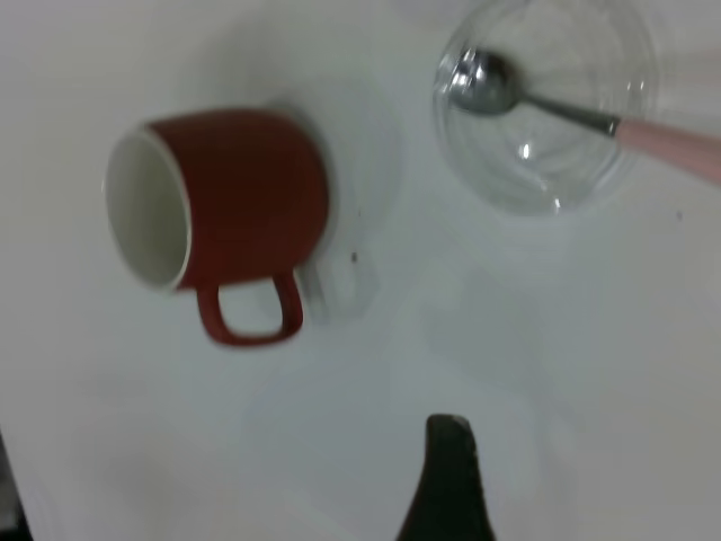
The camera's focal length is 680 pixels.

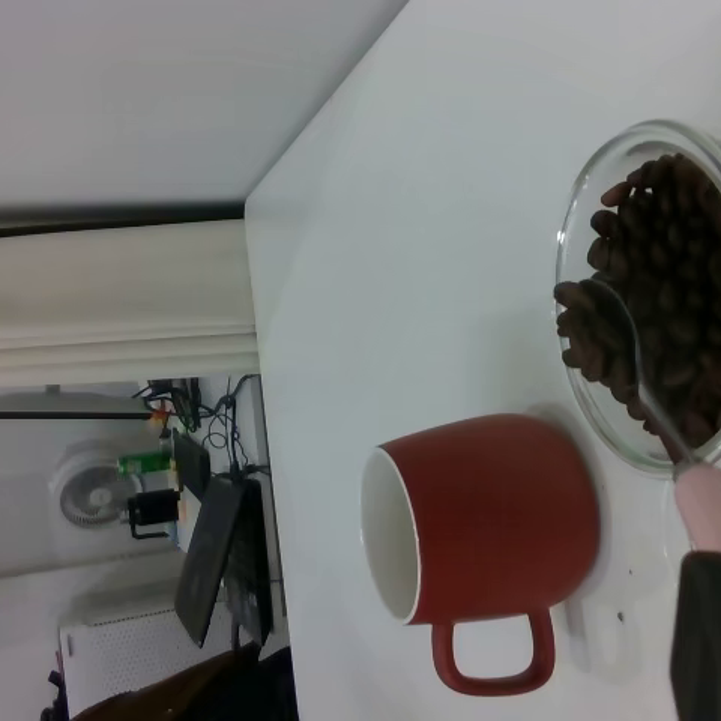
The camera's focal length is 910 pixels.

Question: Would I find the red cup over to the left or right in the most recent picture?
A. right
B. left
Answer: A

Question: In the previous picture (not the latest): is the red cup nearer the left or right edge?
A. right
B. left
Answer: B

